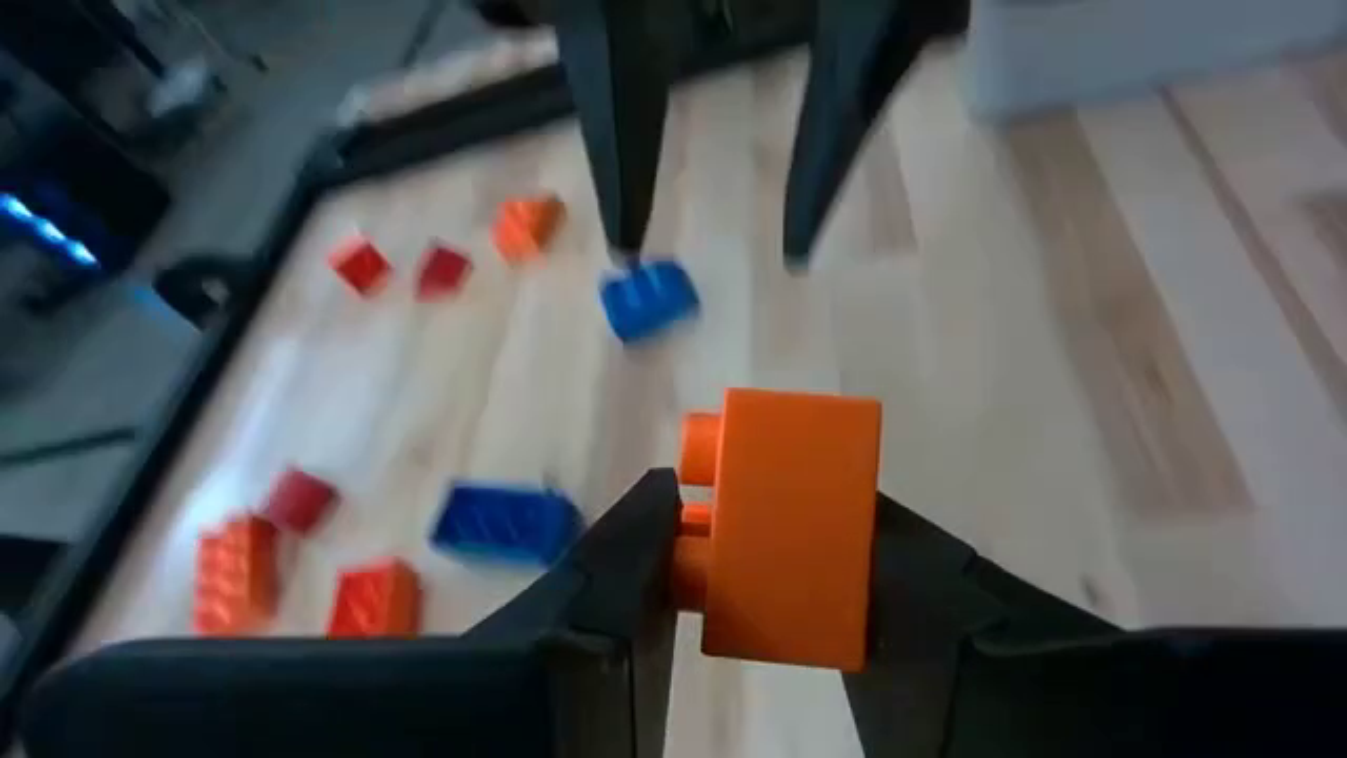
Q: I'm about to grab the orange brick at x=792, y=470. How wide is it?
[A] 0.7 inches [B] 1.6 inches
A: [A] 0.7 inches
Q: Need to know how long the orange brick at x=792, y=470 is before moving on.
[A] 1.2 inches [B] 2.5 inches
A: [A] 1.2 inches
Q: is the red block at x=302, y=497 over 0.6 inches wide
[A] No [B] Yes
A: [B] Yes
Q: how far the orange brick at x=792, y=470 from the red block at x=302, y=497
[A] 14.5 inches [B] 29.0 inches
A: [A] 14.5 inches
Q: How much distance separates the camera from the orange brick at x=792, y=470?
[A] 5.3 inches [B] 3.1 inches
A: [B] 3.1 inches
